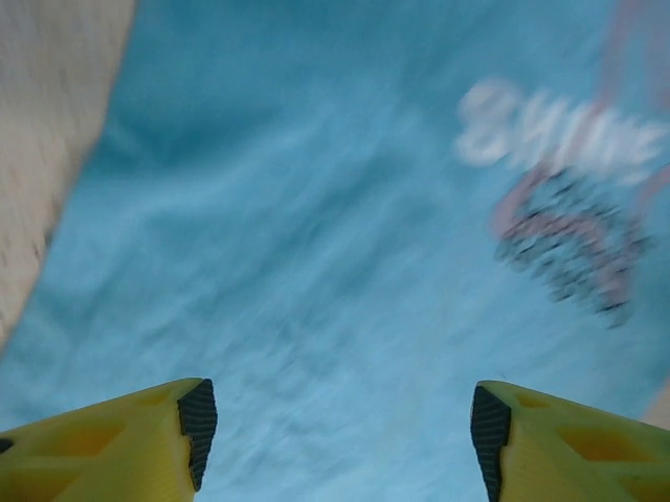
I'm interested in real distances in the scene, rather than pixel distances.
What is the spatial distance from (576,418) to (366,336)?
13.7 cm

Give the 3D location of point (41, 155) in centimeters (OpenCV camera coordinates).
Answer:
(-9.6, -3.1, 13.2)

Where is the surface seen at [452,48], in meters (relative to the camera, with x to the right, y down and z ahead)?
(0.049, -0.084, 0.169)

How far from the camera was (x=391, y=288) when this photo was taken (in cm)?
19.9

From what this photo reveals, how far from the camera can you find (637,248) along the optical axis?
0.257 metres

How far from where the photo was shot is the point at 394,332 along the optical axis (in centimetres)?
20.9

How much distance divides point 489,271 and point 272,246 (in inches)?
4.71

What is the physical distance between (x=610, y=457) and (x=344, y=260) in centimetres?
12.8

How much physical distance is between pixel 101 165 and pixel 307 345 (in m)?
0.114

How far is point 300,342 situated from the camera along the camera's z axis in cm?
19.1

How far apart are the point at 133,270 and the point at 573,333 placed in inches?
10.23

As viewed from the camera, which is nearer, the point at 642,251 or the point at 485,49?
the point at 485,49

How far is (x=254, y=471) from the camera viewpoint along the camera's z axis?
208 millimetres

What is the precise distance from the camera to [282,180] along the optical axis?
163 millimetres

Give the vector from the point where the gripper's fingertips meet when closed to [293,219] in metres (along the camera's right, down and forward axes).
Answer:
(-0.018, -0.047, 0.076)

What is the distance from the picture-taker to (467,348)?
0.761ft

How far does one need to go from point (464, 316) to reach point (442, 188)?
0.248 ft

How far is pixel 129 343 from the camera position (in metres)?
0.163

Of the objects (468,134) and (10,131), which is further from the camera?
(468,134)

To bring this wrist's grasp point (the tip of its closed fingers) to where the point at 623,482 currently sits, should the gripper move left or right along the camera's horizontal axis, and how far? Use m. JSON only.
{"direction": "right", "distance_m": 0.038}

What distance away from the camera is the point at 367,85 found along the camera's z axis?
0.162 meters

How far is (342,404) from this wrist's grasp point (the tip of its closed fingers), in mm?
129

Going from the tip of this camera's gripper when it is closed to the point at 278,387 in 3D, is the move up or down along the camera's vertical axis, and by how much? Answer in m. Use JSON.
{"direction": "down", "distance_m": 0.032}

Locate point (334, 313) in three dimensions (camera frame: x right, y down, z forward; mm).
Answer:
(0, 30, 192)

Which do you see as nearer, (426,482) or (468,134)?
(468,134)

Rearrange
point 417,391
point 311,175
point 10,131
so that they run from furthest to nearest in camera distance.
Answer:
1. point 417,391
2. point 311,175
3. point 10,131

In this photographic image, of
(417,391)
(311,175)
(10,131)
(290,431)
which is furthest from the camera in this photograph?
(417,391)
